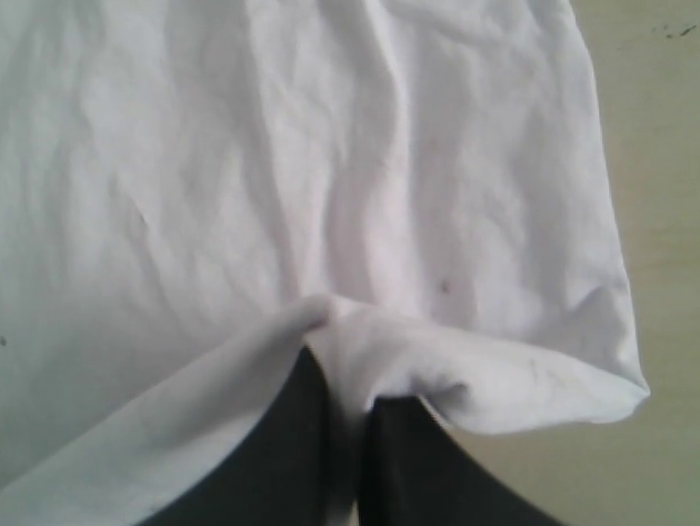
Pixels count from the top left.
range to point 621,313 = 17.7 cm
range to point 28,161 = 23.3 cm
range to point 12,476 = 25.9 cm
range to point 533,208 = 18.3 cm
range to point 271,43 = 19.7 cm
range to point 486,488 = 6.9 cm
